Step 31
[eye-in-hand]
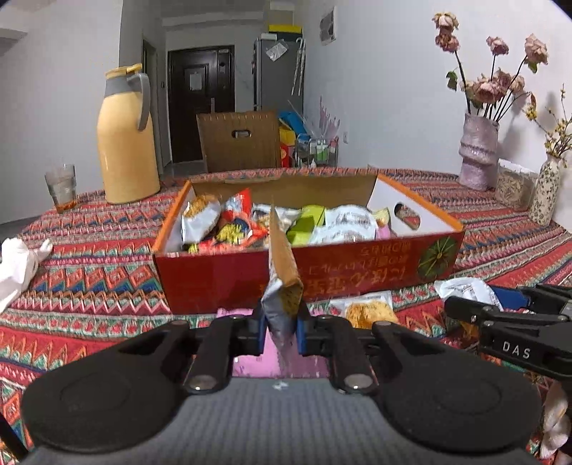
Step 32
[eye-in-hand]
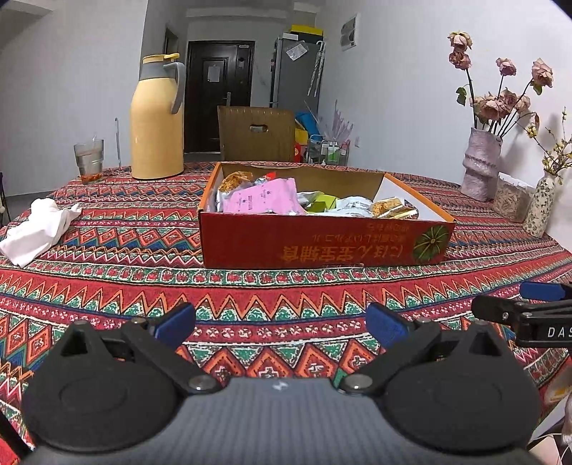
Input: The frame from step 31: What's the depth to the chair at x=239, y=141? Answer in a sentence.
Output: The camera is separated from the chair at x=239, y=141 by 1164 mm.
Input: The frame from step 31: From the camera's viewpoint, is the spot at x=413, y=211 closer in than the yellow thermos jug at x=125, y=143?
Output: Yep
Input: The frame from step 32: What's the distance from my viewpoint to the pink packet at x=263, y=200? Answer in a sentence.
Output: The range from the camera to the pink packet at x=263, y=200 is 292 mm.
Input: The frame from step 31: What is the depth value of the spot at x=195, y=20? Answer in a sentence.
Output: The depth of the spot at x=195, y=20 is 3148 mm.
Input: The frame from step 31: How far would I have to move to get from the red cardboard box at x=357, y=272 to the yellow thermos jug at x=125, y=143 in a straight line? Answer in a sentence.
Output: The red cardboard box at x=357, y=272 and the yellow thermos jug at x=125, y=143 are 520 mm apart.
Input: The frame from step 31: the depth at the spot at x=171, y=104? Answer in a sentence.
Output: In camera coordinates, the spot at x=171, y=104 has a depth of 4003 mm.
